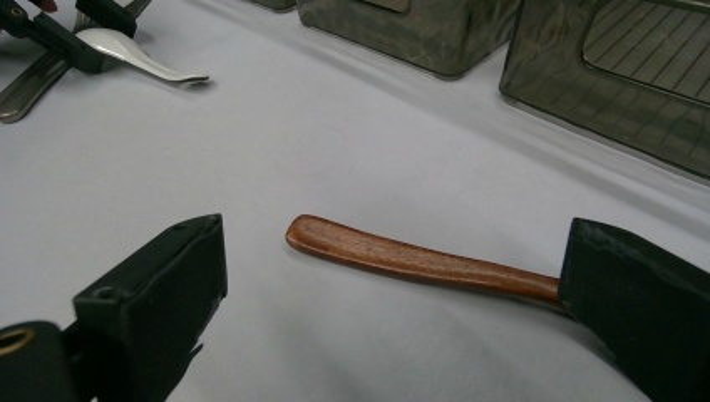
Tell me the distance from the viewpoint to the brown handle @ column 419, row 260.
I'd say 5.3 inches.
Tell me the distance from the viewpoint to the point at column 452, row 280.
I'd say 5.1 inches.
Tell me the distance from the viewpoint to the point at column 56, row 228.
I'd say 6.8 inches.
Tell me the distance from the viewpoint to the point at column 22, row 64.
I'd say 11.2 inches.
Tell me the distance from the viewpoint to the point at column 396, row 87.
I'd say 8.6 inches.
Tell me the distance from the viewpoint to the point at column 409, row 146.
I'd say 7.3 inches.
